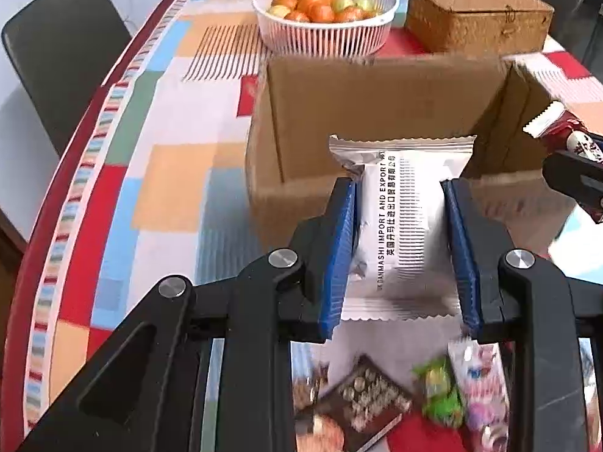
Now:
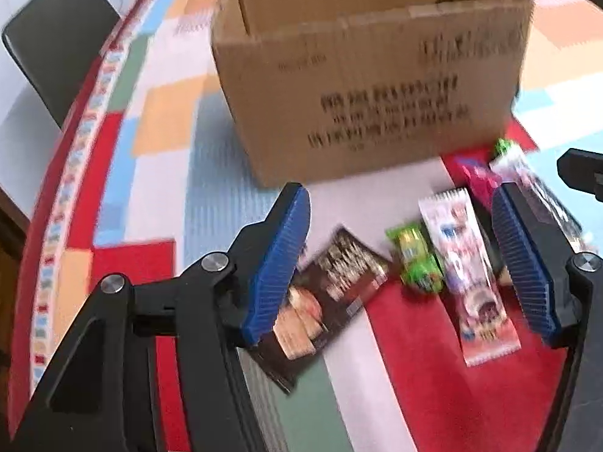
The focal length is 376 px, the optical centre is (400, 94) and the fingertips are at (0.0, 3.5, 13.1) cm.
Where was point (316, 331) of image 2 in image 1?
out of view
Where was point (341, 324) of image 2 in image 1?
[362, 451]
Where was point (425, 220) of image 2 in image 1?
[452, 360]
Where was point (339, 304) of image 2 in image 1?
[362, 435]
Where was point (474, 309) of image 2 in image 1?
[489, 442]
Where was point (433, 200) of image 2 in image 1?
[462, 342]
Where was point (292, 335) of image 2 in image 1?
out of view
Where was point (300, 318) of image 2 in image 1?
[323, 445]
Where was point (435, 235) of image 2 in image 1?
[460, 375]
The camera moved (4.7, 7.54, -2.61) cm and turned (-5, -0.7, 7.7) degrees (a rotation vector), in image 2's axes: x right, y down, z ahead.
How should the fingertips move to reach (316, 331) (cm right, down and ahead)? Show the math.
In image 1: out of view, so can't triangulate
Estimated depth ≈ 20.3 cm
Right of the camera ≈ -5.4 cm
Down from the camera ≈ 15.2 cm
From the fingertips = (right, down, depth) − fingertips = (-5.4, 15.2, 20.3) − (0.0, 3.5, 13.1) = (-5.4, 11.7, 7.2) cm
If I closed now, would that point be between the fingertips? no
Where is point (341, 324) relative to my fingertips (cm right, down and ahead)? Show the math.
In image 1: (362, 451)
Lens distortion: too large to triangulate
Estimated depth ≈ 20.8 cm
Right of the camera ≈ -3.8 cm
Down from the camera ≈ 14.9 cm
From the fingertips = (right, down, depth) − fingertips = (-3.8, 14.9, 20.8) − (0.0, 3.5, 13.1) = (-3.8, 11.4, 7.7) cm
If I closed now, would that point be between the fingertips? no
